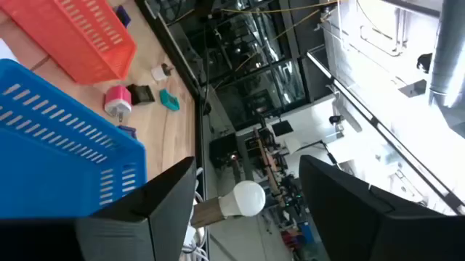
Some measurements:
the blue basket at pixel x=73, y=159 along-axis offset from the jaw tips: 118 mm
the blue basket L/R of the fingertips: left
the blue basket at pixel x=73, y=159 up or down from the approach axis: down
